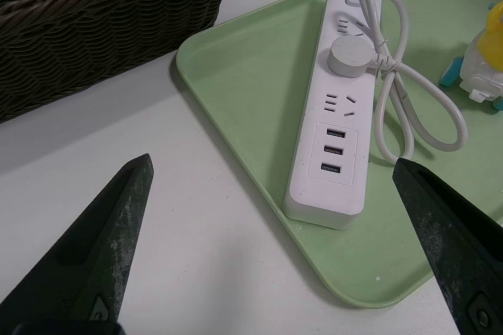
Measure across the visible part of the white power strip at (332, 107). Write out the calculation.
True span ~ 4.7 cm
Endpoints: (306, 102), (372, 116)
Span in pixels = sqrt((372 - 306)**2 + (116 - 102)**2) = 67 px
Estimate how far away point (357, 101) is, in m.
0.23
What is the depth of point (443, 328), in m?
0.20
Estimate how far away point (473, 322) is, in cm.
7.9
